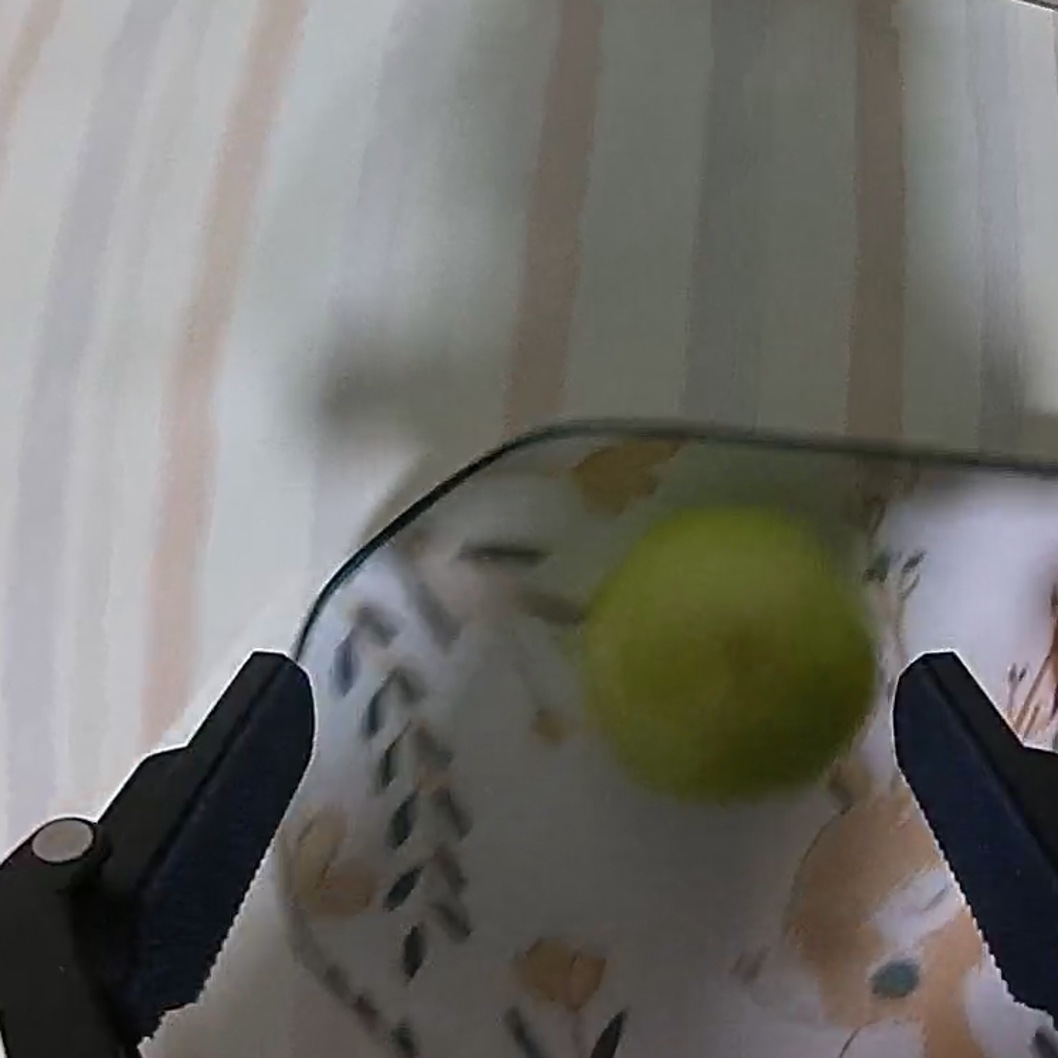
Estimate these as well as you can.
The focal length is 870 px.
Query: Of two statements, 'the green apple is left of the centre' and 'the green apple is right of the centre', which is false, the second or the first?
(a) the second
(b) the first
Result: b
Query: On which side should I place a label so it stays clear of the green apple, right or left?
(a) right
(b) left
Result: b
